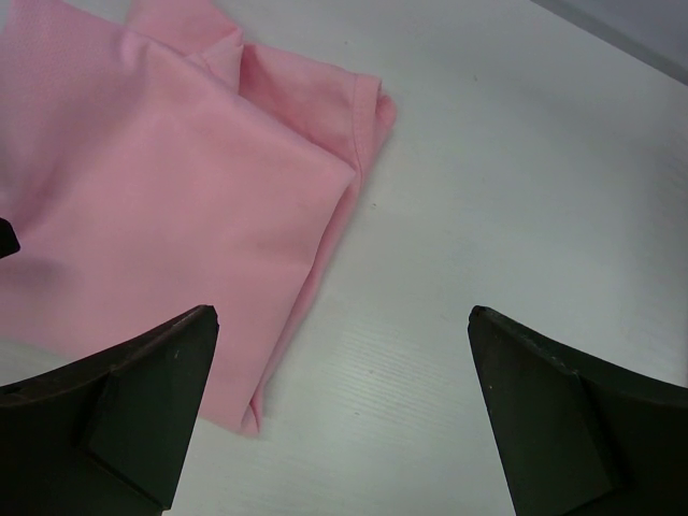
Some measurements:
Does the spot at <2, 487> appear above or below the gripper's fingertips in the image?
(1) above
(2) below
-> (2)
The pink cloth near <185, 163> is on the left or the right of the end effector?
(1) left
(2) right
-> (1)
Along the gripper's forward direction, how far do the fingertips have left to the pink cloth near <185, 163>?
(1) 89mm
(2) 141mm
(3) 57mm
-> (1)
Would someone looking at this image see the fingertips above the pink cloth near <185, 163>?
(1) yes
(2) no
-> (2)
